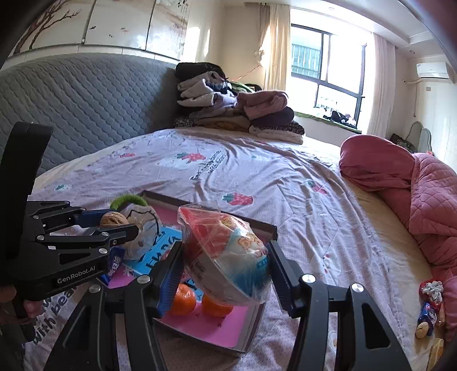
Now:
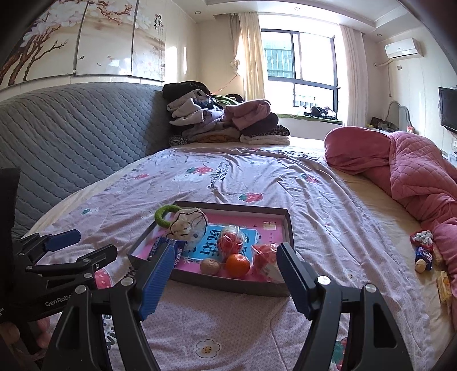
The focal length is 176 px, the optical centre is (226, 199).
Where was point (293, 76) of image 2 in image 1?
[318, 77]
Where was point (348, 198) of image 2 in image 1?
[358, 222]
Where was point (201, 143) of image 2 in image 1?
[207, 128]
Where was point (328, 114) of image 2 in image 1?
[348, 122]
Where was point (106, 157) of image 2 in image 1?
[100, 131]
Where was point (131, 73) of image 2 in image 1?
[145, 47]
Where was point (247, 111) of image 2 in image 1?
[261, 101]
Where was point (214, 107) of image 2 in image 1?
[228, 92]
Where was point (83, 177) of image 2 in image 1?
[72, 150]
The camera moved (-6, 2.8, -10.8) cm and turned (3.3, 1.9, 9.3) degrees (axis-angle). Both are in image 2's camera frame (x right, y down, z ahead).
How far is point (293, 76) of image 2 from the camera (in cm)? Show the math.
Match in image 1: (318, 77)
Lens distortion: too large to triangulate
Estimated depth: about 264.5 cm
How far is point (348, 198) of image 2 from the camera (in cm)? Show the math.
Match in image 1: (358, 222)
Lens distortion: too large to triangulate
Estimated depth: about 45.4 cm
